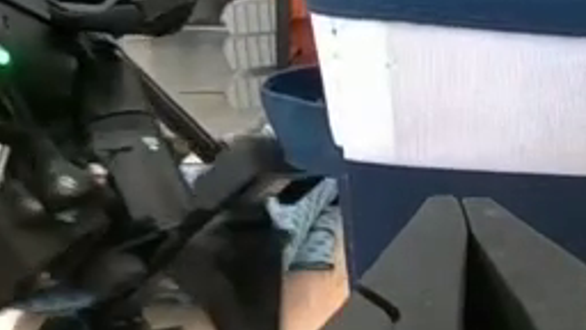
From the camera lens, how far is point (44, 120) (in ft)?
1.10

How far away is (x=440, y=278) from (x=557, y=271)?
0.040 feet

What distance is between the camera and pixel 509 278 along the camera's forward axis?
0.08m

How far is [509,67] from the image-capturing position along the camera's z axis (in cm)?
13.2

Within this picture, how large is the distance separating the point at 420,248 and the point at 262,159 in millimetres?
240

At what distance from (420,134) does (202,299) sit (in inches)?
8.07

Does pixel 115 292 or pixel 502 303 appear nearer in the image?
pixel 502 303

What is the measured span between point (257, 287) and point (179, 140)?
20.49 inches

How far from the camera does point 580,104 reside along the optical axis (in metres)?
0.13

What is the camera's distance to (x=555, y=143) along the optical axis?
136 millimetres

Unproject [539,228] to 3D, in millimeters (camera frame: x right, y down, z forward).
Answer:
(49, 12, 143)

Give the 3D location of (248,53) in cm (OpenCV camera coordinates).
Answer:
(-15.7, -40.8, 272.9)

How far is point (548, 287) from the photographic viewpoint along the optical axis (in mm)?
73

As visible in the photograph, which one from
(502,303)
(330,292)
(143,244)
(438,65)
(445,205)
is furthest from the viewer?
(330,292)

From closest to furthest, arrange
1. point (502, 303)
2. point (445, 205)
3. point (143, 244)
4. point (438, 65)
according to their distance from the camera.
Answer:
point (502, 303) → point (445, 205) → point (438, 65) → point (143, 244)

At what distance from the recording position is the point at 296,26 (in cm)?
256.3

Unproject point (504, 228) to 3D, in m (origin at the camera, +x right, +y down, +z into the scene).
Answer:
(0.026, 0.008, 0.089)

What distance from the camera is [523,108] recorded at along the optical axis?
134 millimetres

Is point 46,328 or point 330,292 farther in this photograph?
point 330,292

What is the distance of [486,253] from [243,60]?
271.2 cm

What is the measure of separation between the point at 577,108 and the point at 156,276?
237mm

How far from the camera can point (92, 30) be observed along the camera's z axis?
0.36 m

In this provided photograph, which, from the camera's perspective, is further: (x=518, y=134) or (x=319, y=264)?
(x=319, y=264)
